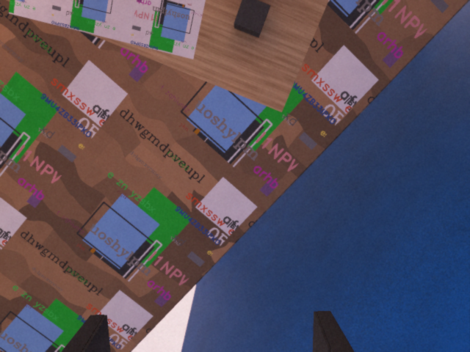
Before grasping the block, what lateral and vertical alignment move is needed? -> right by 26 millimetres and up by 171 millimetres
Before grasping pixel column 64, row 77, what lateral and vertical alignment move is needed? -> left by 187 millimetres and up by 113 millimetres
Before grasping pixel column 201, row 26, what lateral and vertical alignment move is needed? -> left by 28 millimetres and up by 168 millimetres
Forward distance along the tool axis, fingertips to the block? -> about 283 millimetres
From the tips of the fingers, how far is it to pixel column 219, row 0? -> about 368 millimetres
